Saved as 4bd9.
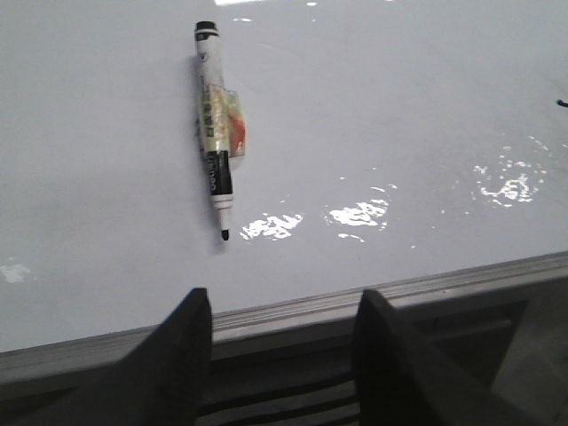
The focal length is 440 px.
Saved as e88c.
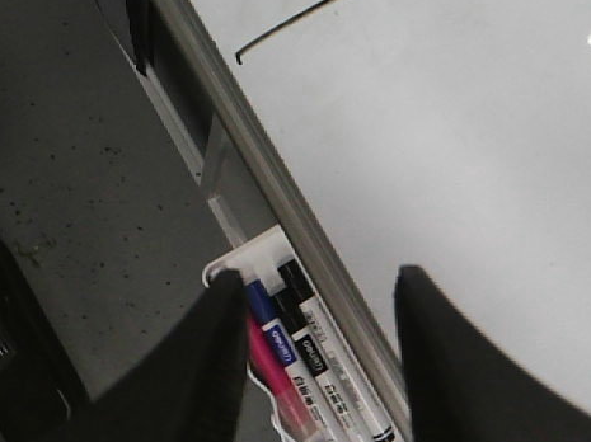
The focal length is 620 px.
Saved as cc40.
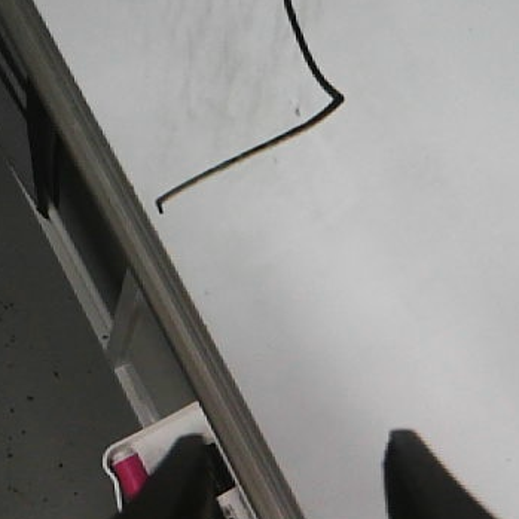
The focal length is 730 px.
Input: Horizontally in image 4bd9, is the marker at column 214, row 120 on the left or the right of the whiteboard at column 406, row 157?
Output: left
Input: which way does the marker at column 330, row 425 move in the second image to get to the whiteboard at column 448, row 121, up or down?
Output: up
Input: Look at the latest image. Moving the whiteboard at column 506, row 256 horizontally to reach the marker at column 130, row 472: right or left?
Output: left
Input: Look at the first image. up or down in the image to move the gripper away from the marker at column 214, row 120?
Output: down
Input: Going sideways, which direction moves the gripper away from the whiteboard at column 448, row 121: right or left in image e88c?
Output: left
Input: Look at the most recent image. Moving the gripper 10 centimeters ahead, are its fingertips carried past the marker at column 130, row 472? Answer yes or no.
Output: no
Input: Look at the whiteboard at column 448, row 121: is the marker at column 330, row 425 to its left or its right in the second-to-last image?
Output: left
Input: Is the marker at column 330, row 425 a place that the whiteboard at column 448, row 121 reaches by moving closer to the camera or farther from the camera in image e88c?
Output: farther
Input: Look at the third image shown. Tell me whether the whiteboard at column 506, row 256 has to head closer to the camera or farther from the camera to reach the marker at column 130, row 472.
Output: farther
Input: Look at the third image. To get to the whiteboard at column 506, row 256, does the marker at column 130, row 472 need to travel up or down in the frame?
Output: up
